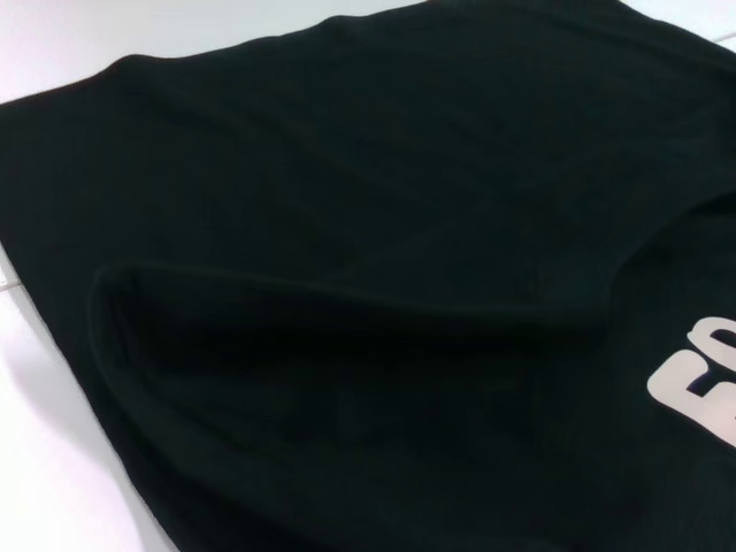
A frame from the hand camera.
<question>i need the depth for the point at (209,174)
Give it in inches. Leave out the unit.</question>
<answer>14.8</answer>
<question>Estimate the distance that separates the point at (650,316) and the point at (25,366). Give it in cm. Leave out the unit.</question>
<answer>25.9</answer>
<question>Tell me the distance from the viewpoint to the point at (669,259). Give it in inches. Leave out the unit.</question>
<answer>13.5</answer>
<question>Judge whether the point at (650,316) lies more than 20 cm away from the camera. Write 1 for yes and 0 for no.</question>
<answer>1</answer>
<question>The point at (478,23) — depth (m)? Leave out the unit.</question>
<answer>0.553</answer>
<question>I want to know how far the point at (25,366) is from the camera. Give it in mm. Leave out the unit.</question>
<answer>273</answer>
